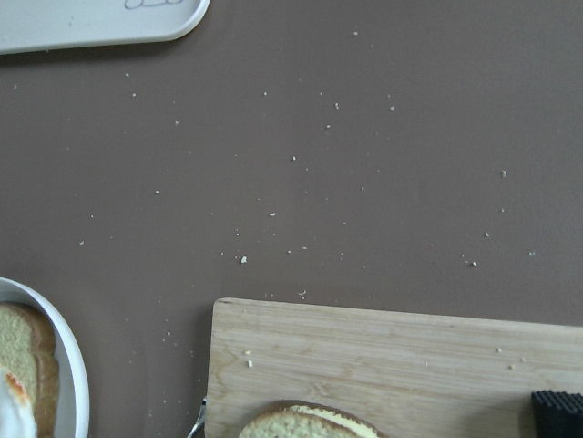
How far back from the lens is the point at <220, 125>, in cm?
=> 30.9 cm
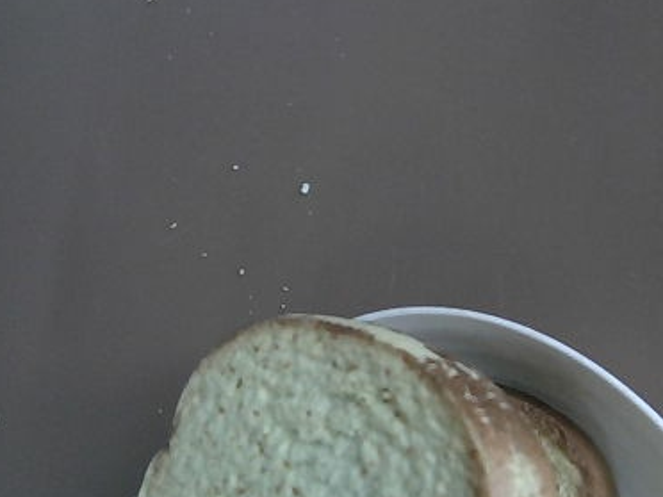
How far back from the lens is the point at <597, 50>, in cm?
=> 24.5 cm
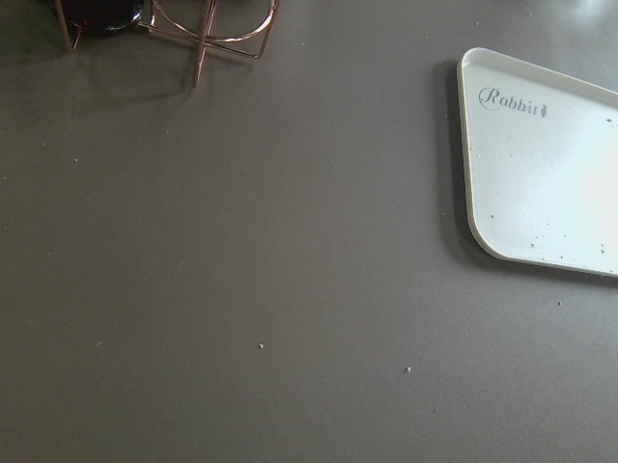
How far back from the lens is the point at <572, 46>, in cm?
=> 52.8 cm
